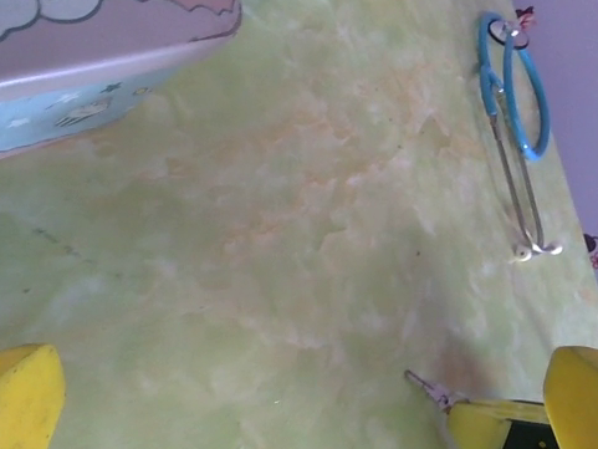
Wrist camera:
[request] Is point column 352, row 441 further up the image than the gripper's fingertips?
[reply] no
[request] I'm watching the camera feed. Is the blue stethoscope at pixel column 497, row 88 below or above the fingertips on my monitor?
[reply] above
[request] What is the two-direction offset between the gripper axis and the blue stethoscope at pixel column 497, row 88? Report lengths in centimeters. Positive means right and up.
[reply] [+18.2, -7.1]
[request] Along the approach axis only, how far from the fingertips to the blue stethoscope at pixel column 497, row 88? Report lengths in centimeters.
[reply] 38.3
